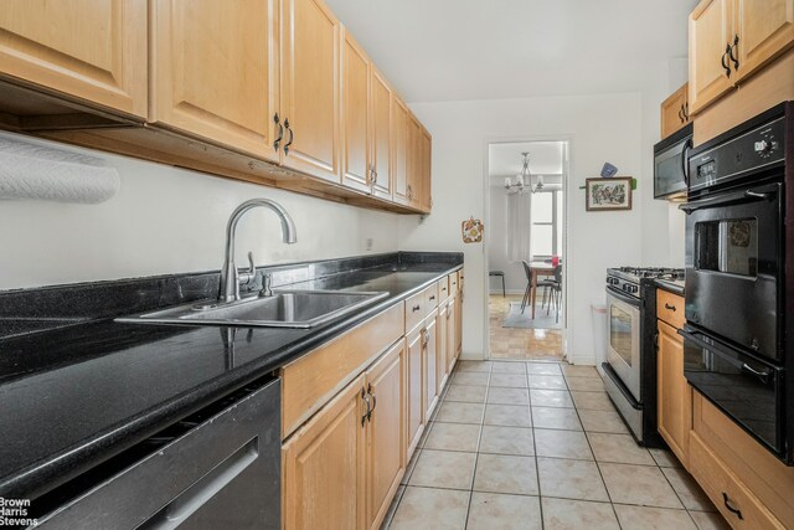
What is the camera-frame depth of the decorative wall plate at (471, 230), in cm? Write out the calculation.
Edges: (472, 217), (472, 243)
Physical size across the view ~ 24.0 cm
Size in the image = 243 - 217 = 26 px
Focal length ~ 460 px
Distance from the camera = focal length * physical size / size in the image = 460 * 24.0 / 26 = 424.6 cm
